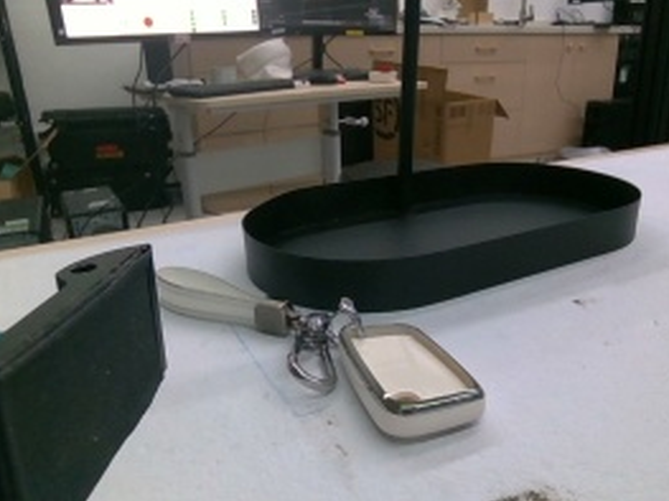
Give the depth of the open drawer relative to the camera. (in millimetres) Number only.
no open drawer in view

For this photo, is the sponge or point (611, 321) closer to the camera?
not visible

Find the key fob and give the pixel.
(413, 380)

